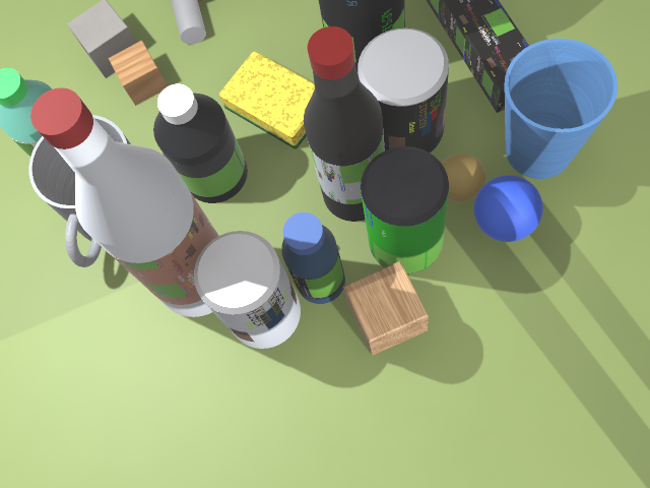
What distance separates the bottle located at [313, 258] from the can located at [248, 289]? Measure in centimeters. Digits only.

5.8

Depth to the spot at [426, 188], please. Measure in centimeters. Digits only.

57.7

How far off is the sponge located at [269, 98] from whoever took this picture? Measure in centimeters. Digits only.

73.0

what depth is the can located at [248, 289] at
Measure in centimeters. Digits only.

56.4

